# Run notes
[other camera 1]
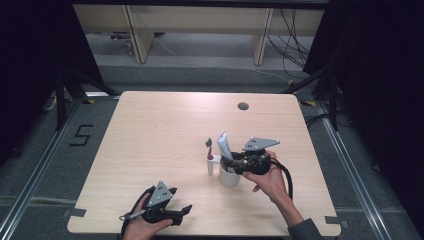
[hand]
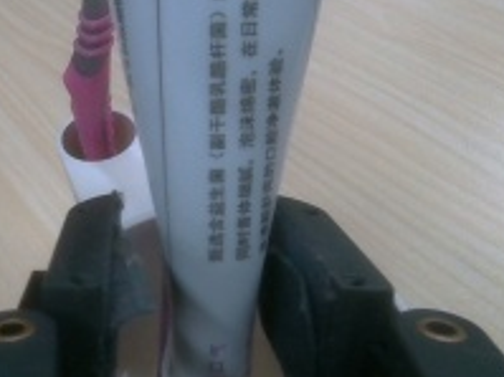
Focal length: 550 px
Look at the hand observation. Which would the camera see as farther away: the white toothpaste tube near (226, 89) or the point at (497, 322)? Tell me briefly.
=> It would be the point at (497, 322).
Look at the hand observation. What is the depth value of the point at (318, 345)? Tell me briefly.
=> Roughly 75 mm from the viewpoint.
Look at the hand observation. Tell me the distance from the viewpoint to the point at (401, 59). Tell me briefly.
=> The point at (401, 59) sits about 325 mm away.
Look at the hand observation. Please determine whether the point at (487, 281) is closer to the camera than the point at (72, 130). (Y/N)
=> N
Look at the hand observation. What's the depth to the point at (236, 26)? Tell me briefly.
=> The point at (236, 26) sits about 63 mm away.
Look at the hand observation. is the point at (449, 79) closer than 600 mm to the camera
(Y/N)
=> Y
